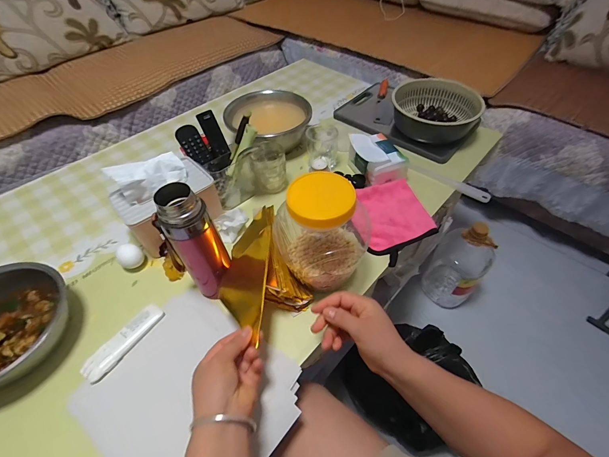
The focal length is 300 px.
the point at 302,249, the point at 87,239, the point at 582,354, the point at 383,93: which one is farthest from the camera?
the point at 582,354

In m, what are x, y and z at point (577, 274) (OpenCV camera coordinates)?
(1.053, 0.177, 1.108)

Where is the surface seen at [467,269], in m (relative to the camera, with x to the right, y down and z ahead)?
(0.528, 0.133, 0.952)

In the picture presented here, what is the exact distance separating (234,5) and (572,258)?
2080 millimetres

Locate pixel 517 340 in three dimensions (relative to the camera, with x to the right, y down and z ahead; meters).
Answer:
(0.946, 0.495, 1.291)

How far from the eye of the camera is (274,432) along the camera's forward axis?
398mm

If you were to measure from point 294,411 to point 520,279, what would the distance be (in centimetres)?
125.8

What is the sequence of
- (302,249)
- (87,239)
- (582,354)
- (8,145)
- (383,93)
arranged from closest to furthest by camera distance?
(302,249), (87,239), (383,93), (8,145), (582,354)

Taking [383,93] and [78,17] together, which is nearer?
[383,93]

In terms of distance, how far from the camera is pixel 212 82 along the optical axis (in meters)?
1.390

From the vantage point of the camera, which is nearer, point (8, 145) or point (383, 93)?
point (383, 93)

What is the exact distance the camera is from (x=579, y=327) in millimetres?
1129

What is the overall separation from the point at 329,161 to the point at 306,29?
1.173 metres

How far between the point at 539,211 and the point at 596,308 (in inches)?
17.28

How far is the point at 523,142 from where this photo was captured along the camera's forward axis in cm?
96.7

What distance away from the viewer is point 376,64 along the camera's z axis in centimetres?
128.3

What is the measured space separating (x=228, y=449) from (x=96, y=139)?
1.254 meters

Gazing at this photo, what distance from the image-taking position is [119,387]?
0.431 metres

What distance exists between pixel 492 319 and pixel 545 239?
0.437 meters

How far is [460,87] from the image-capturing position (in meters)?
0.792

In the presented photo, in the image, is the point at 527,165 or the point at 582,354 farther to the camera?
the point at 582,354

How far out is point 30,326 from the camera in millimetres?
503

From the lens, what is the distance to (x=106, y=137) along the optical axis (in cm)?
120.6
